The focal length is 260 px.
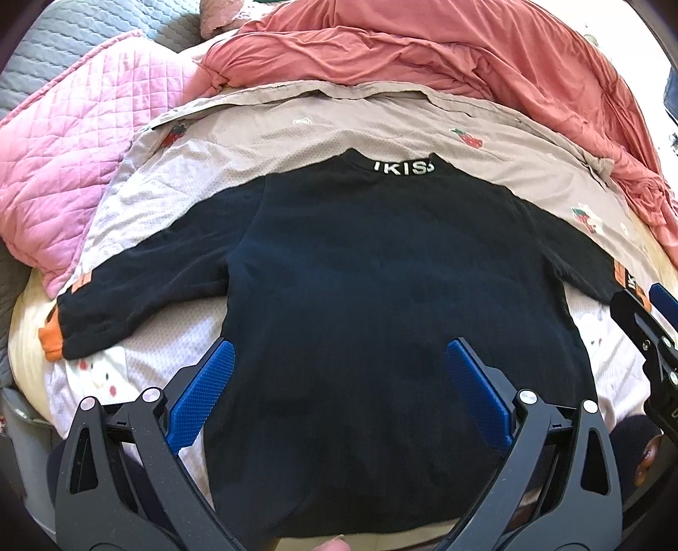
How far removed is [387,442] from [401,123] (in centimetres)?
48.4

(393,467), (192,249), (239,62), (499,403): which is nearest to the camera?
(499,403)

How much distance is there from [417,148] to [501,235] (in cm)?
19.7

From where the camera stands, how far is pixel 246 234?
27.4 cm

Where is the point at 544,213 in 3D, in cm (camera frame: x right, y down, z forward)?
(34.0, -9.3, 32.4)

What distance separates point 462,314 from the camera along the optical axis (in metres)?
0.24

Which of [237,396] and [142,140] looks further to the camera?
[142,140]

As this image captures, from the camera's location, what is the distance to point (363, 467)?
161mm

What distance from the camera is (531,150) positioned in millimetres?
424

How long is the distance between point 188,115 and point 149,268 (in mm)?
331

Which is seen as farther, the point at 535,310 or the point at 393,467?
the point at 535,310

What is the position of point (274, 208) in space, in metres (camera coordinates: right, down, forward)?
(-0.075, -0.073, 0.296)

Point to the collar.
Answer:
(403, 167)

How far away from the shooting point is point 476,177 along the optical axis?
13.87 inches

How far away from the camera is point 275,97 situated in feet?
1.41

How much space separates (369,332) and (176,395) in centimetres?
17.6

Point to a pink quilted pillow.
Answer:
[63,169]

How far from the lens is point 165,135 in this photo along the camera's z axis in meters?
0.37

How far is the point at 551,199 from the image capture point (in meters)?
0.35
